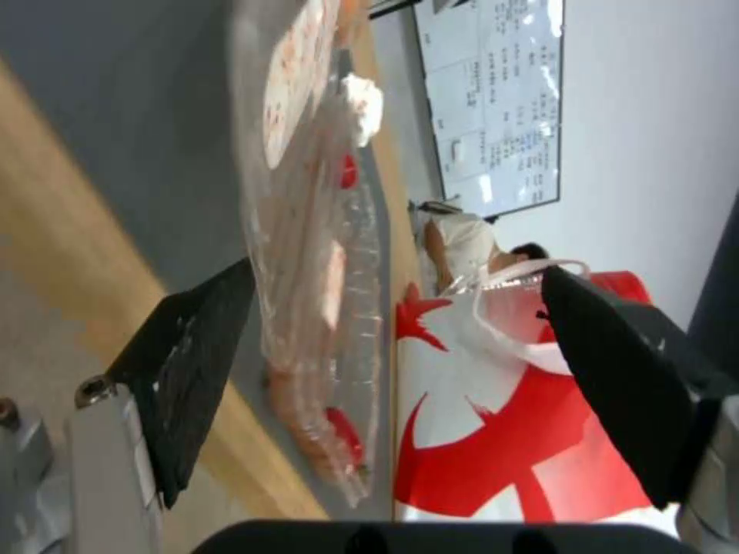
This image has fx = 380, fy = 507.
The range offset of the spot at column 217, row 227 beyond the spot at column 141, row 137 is four centimetres.
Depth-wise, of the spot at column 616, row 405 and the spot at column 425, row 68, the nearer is the spot at column 616, row 405.
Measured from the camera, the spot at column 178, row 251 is fourteen centimetres away.
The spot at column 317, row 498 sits twenty-three centimetres from the camera.
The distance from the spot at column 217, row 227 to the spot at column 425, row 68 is two hundred eighty-seven centimetres.
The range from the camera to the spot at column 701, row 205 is three hundred one centimetres.
